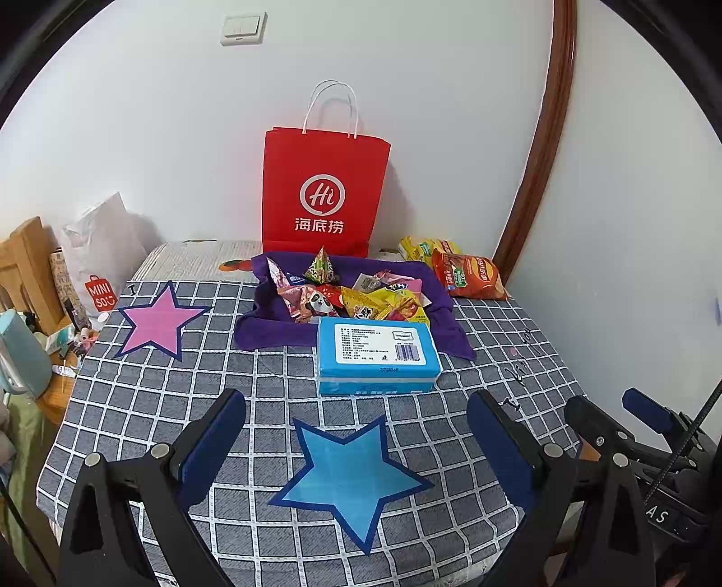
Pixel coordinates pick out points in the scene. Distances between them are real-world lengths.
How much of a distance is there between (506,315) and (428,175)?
0.380 meters

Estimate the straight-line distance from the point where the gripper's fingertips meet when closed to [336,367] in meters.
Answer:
0.187

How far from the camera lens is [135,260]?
477mm

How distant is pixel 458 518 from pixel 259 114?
740 millimetres

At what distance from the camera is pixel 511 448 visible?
0.233 feet

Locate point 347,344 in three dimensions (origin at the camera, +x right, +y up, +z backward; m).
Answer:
(-0.011, -0.038, -0.339)

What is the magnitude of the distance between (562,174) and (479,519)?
2.648 ft

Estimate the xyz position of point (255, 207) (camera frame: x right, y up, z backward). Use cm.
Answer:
(-23.2, 24.2, -57.6)

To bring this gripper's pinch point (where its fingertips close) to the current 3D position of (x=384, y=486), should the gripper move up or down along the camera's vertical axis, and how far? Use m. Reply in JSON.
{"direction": "down", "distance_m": 0.150}

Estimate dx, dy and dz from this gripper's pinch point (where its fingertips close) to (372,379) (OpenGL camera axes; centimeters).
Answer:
(2.0, -4.5, -20.0)

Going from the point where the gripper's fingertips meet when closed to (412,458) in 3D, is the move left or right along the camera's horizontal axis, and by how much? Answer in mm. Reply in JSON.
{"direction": "right", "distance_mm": 65}

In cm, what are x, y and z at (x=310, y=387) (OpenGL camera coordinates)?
(-6.0, -9.5, -34.6)

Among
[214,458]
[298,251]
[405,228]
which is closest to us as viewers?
[214,458]

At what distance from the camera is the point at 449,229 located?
71.7 cm

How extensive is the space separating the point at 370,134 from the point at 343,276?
0.325 m

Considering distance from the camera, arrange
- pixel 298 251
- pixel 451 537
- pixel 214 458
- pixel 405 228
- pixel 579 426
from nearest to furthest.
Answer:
pixel 214 458 < pixel 579 426 < pixel 451 537 < pixel 298 251 < pixel 405 228

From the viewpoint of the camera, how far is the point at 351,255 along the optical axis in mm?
577

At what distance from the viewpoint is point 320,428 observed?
0.306 m

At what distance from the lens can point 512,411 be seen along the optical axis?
1.173ft

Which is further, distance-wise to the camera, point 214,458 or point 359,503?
point 359,503

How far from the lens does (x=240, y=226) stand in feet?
1.955

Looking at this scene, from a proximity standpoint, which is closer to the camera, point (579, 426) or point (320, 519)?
point (579, 426)

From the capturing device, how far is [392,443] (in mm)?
304

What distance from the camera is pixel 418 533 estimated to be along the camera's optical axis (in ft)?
0.712

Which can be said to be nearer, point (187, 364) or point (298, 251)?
point (187, 364)

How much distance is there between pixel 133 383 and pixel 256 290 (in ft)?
0.775

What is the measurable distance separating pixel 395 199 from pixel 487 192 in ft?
0.907
